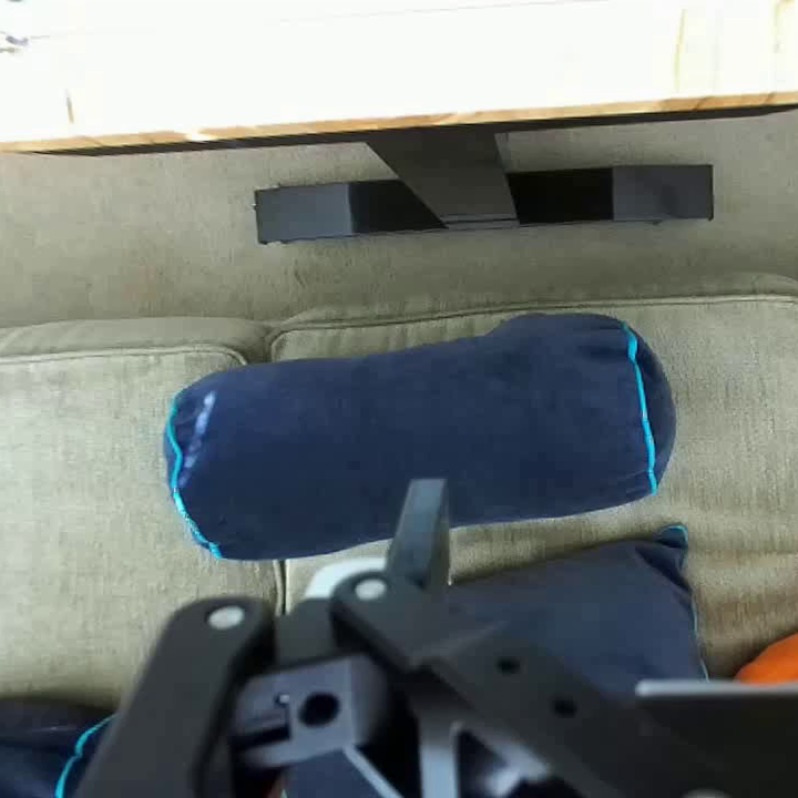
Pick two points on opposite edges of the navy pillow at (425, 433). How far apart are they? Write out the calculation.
Actual size ≈ 41.0 cm
Edges: (168, 474), (669, 396)
Apparent size = √((669 - 168)² + (474 - 396)²) = 507 px
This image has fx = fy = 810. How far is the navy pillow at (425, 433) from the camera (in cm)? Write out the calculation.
Depth = focal length × actual size / apparent size = 810 × 41.0 / 507 = 65.5 cm
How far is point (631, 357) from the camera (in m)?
0.650
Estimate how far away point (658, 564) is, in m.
0.769
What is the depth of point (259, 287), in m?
1.196
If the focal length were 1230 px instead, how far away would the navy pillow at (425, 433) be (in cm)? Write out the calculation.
Depth = focal length × actual size / apparent size = 1230 × 41.0 / 507 = 99.5 cm
